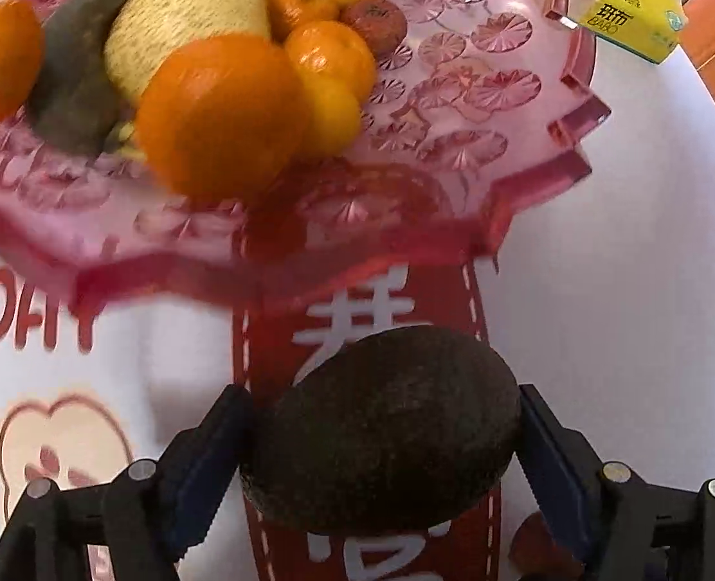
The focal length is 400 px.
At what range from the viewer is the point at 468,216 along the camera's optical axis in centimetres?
7.9

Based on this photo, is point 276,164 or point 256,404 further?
point 256,404

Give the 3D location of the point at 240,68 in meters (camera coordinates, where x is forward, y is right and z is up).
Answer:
(0.076, -0.027, 0.049)

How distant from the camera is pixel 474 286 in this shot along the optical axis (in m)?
0.155

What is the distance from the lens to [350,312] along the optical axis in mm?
141

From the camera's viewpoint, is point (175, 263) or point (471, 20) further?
point (471, 20)

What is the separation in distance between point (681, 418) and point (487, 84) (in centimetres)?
21.3

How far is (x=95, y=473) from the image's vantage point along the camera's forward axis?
0.106 meters

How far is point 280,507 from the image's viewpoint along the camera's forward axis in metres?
0.087

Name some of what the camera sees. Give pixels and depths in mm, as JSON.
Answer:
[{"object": "pink fruit tray", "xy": [538, 135], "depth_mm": 103}, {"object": "pear", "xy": [188, 13], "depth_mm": 86}, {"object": "dark avocado", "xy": [384, 428], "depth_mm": 80}]

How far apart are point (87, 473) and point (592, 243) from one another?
0.805ft

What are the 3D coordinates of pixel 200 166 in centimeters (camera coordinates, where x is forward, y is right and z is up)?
(8.2, -3.6, 2.8)

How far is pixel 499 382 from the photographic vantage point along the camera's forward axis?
0.297ft

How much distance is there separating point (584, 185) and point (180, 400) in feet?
0.713

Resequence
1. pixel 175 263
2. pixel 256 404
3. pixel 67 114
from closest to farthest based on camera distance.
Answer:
pixel 175 263
pixel 67 114
pixel 256 404

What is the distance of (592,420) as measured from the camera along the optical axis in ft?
0.498

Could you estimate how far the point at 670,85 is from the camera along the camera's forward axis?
0.269 m

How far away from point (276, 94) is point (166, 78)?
2.7cm
